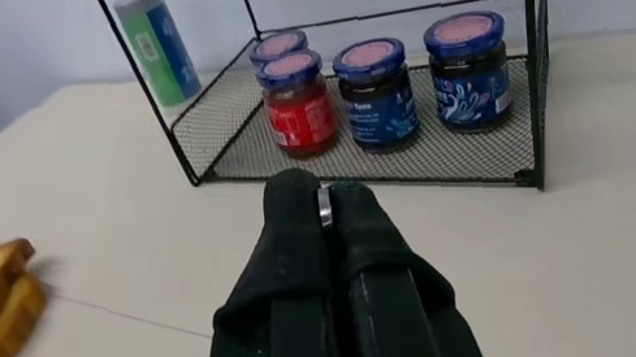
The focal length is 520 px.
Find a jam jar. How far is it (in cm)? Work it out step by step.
Position in the image: (302, 118)
Edges: (286, 57), (311, 155)
Size in pixels = √((311 - 286)² + (155 - 57)²) = 101 px
Physical size ≈ 8.8 cm
Distance from the camera = focal length · physical size / size in pixels = 520 · 8.8 / 101 = 45.3 cm
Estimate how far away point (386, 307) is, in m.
0.061
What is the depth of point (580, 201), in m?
0.325
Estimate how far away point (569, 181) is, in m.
0.341
